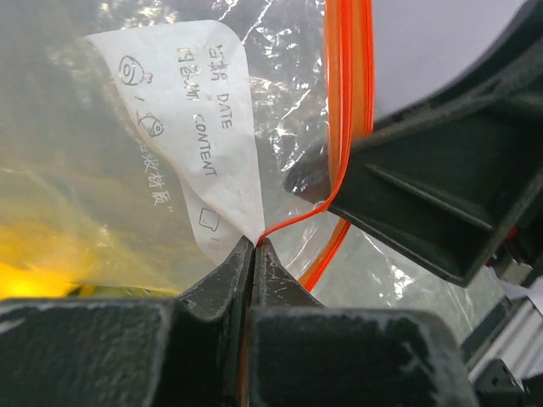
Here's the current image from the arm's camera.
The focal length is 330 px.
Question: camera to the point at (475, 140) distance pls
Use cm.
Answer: 11.4

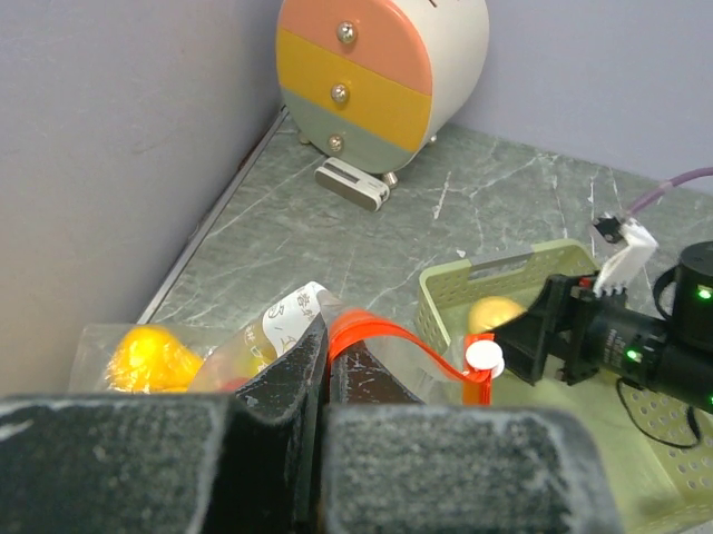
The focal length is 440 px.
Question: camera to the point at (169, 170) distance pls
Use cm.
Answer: 49.6

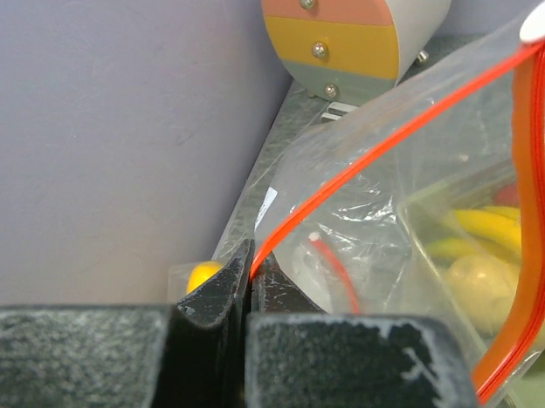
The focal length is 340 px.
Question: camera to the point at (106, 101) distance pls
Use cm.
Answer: 38.2

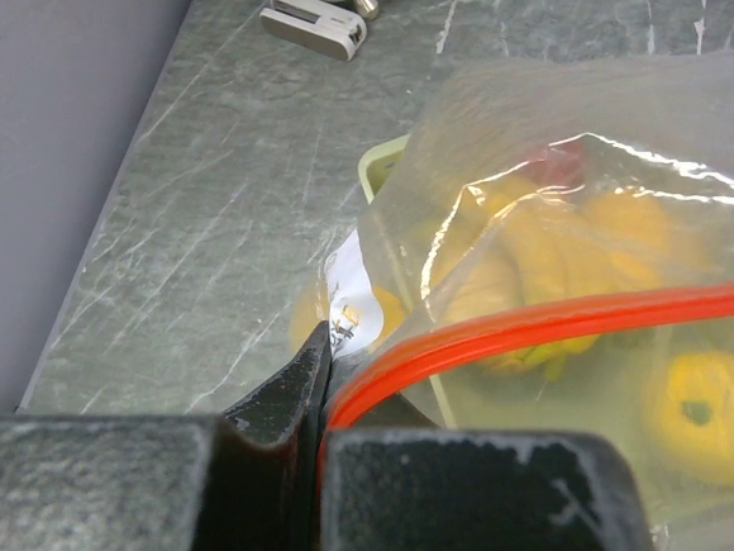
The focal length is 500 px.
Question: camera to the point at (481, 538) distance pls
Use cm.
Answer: 3.0

